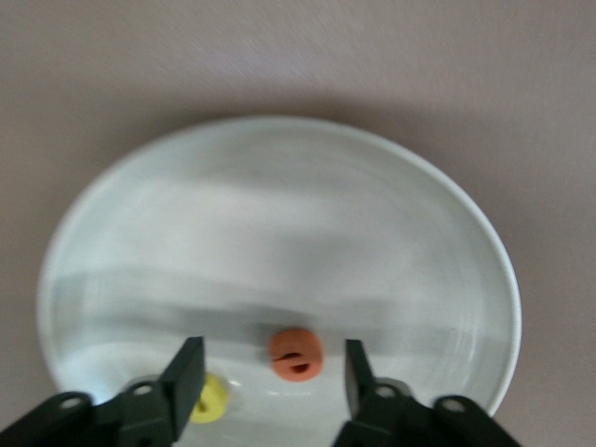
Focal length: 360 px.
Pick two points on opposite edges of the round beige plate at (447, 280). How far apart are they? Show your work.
Actual span ≈ 18.5 cm
Edges: (40, 282), (516, 282)
Apparent span = 516 − 40 = 476 px
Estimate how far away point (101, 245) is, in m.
0.148
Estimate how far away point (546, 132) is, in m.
0.143
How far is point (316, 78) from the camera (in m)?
0.138
